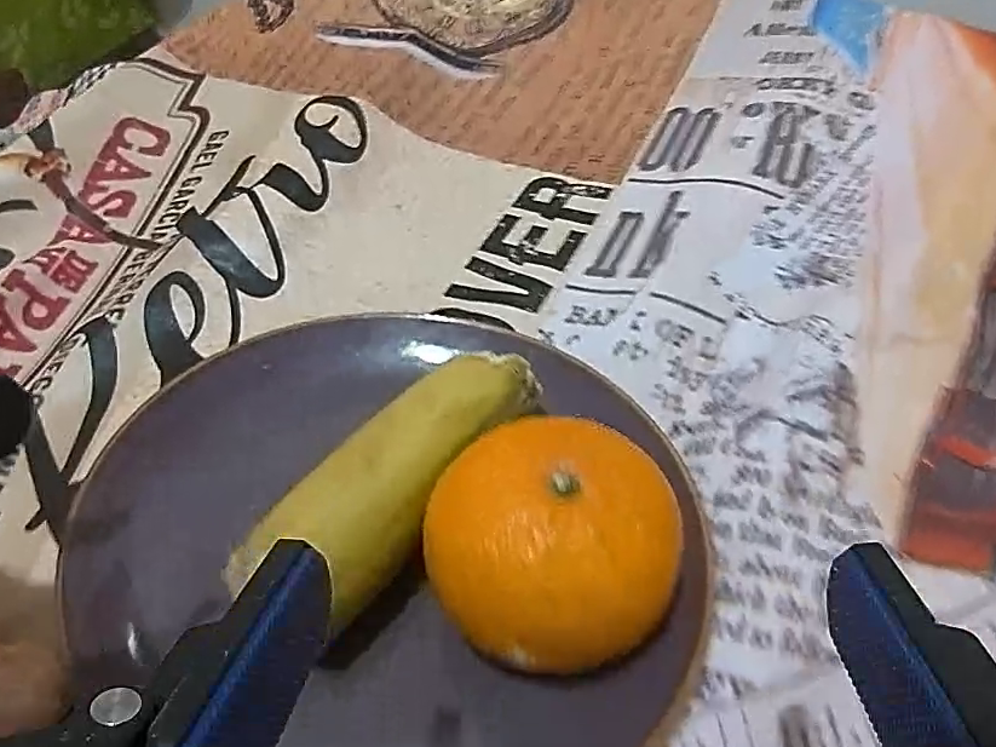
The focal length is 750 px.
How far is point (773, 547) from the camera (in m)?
0.217
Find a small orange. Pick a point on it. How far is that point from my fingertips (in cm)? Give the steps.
Where the fingertips would meet: pixel (581, 570), depth ≈ 12.9 cm
Small orange: pixel (552, 532), depth ≈ 17.2 cm
Forward = object depth - fingertip depth = 17.2 - 12.9 = 4.3 cm
Right of the fingertips ≈ -0.6 cm
Down from the fingertips ≈ 0.3 cm
Straight-line distance = √(forward² + right² + down²) = √(4.3² + (-0.6)² + 0.3²) = 4.4 cm
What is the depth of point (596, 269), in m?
0.314
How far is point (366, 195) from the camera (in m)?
0.348
